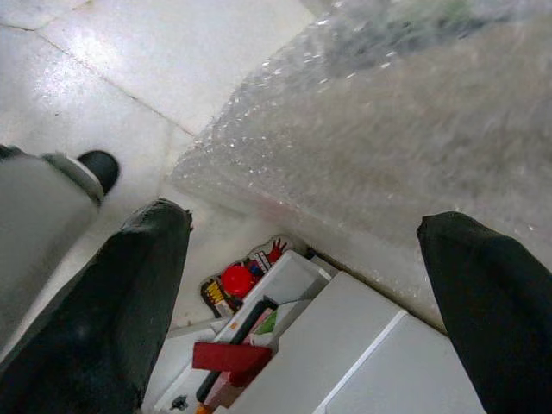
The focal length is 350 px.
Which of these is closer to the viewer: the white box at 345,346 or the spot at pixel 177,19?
The white box at 345,346
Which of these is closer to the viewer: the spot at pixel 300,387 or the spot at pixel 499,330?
The spot at pixel 499,330
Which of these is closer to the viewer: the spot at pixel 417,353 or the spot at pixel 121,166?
The spot at pixel 417,353
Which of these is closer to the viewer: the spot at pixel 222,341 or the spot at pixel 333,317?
The spot at pixel 333,317
